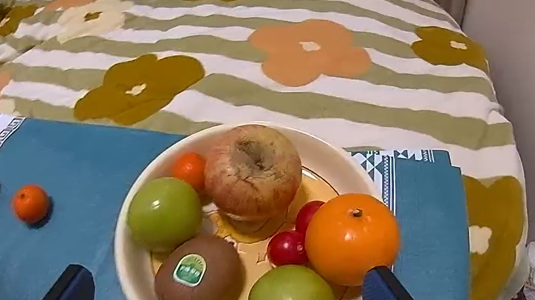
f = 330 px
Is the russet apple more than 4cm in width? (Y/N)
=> Y
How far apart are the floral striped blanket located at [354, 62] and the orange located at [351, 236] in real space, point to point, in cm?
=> 61.6cm
